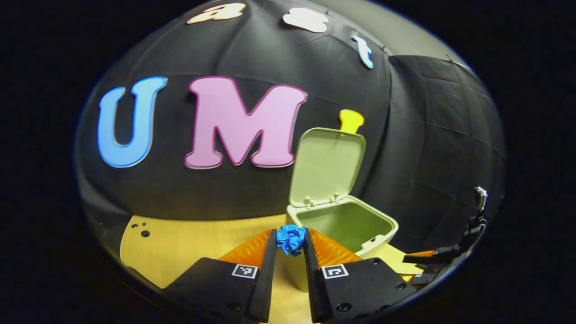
Estimate how far from the lens the crumpled paper ball at (290, 239) is.
Answer: 12.1 cm
Could you estimate how far point (347, 89) is from the camera?
Answer: 50.2 cm
Distance of point (263, 113) from the lens?
Answer: 40.3 cm
Identify whichever of point (391, 154) and point (382, 229) lies farther from the camera.
Answer: Point (391, 154)
